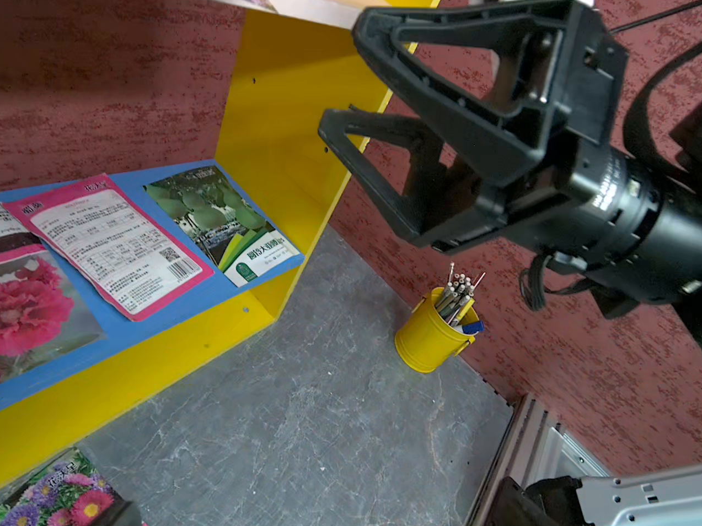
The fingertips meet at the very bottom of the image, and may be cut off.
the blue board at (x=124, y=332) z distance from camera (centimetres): 33.2
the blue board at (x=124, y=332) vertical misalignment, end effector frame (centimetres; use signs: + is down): 8.1
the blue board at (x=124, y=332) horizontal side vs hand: left
